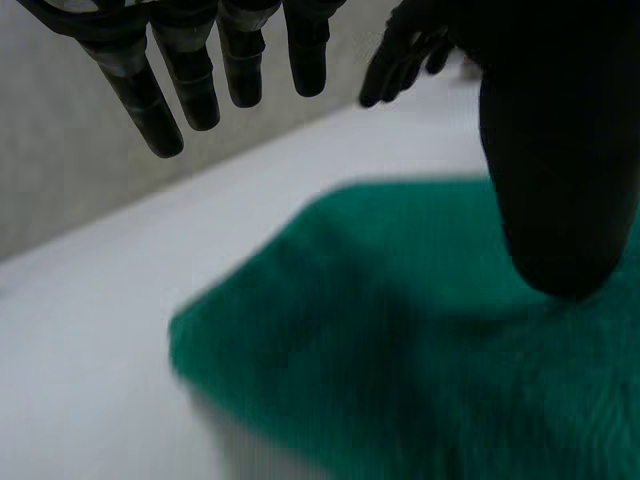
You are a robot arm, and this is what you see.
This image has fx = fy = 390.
Work out which of point (355, 31) and point (459, 121) is closer to the camera. Use a full sentence.
When point (355, 31) and point (459, 121) are compared by distance to the camera, the closer is point (459, 121).
Please estimate how far point (21, 320) lies from point (32, 258). Give it in cm. Use a full sentence.
Going straight from point (21, 320) to point (32, 258) covers 23.3 centimetres.
Guess how far point (32, 258) is from the lens. Give it in cm. Use a full sentence.
From where the picture was taken, point (32, 258) is about 54.3 centimetres away.
Give the depth of point (445, 167) relative to the camera. Give it in cm. Use a full sentence.
The estimated depth of point (445, 167) from the camera is 36.3 centimetres.
